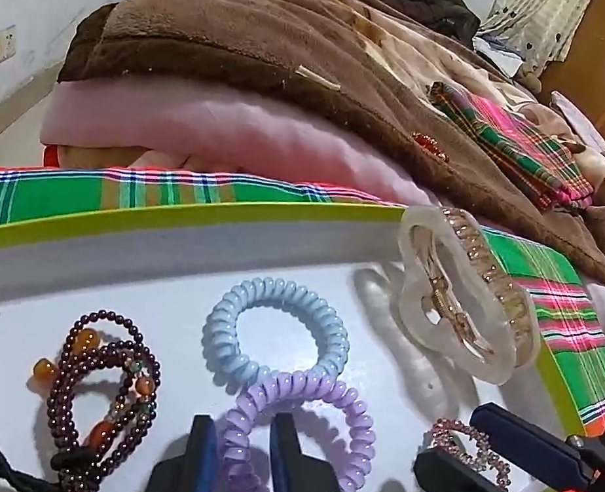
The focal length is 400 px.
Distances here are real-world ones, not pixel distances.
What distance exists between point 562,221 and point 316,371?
0.56m

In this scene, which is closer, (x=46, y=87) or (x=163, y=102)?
(x=163, y=102)

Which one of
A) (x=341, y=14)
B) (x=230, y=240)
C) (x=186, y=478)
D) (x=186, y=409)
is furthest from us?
(x=341, y=14)

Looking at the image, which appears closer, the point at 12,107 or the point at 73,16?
the point at 12,107

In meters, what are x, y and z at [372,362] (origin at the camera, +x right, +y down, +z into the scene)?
(0.031, 0.048, 0.165)

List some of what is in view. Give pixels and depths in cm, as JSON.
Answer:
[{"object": "blanket-heaped bed", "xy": [312, 68], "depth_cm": 34.2}]

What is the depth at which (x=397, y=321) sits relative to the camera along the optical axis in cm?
18.7

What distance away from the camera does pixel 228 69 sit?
11.75 inches

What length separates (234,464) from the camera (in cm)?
10.7

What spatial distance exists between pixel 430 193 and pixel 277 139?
0.521ft

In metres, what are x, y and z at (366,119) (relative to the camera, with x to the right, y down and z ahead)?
(0.058, -0.112, 0.340)

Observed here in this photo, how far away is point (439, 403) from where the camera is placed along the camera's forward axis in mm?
164

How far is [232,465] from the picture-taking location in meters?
0.11

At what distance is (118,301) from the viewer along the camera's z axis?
139mm

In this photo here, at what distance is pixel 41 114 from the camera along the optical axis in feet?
3.24

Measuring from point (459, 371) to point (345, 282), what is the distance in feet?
0.24

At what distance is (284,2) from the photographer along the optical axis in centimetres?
46.6

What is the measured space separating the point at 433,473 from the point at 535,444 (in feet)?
0.15
